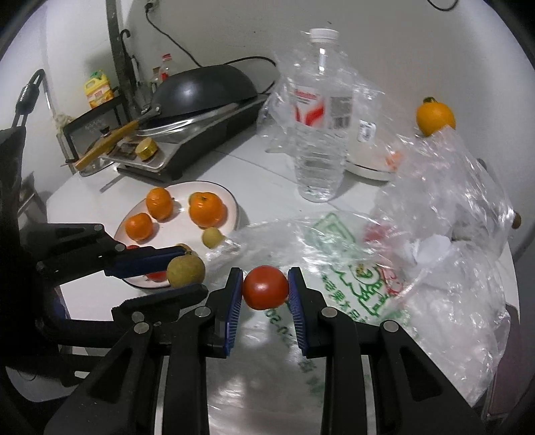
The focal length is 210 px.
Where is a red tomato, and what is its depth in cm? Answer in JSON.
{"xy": [265, 286], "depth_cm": 11.0}
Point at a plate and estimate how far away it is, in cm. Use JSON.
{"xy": [230, 201], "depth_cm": 25.4}
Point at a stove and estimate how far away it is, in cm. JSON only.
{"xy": [192, 146], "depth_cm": 34.5}
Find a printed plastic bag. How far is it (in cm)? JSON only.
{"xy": [338, 254], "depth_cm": 20.3}
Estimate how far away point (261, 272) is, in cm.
11.6
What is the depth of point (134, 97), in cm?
77.9
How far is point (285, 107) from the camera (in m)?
0.292
